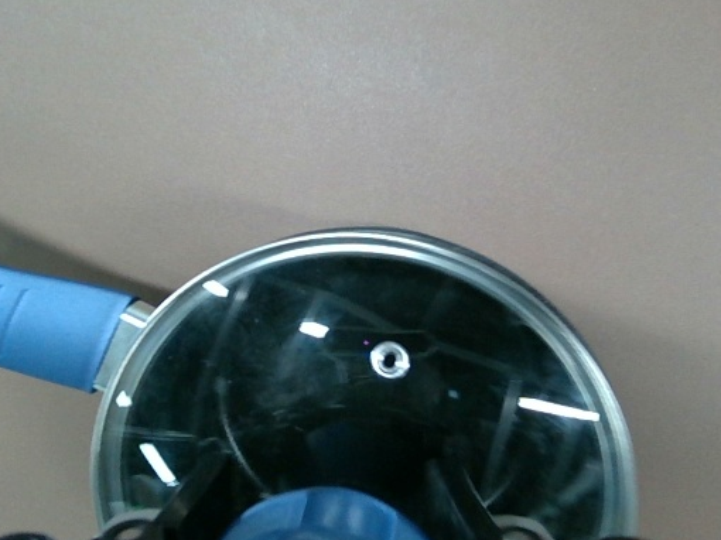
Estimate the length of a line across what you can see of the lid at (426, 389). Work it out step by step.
Real span ≈ 15.5 cm
Opposite edges: (122, 366), (617, 404)
Span in pixels = sqrt((617 - 122)^2 + (404 - 366)^2) = 496 px
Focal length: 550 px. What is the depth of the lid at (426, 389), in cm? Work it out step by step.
Depth = focal length * real span / span in pixels = 550 * 15.5 / 496 = 17.2 cm
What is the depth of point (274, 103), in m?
0.245
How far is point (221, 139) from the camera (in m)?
0.249
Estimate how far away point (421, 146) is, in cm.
24.4
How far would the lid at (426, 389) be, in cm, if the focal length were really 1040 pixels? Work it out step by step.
Depth = focal length * real span / span in pixels = 1040 * 15.5 / 496 = 32.5 cm
